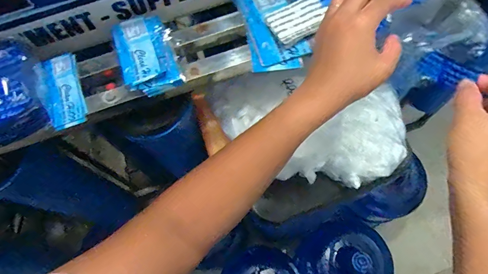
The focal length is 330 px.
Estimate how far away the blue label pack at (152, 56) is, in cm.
41.5
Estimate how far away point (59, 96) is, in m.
0.40
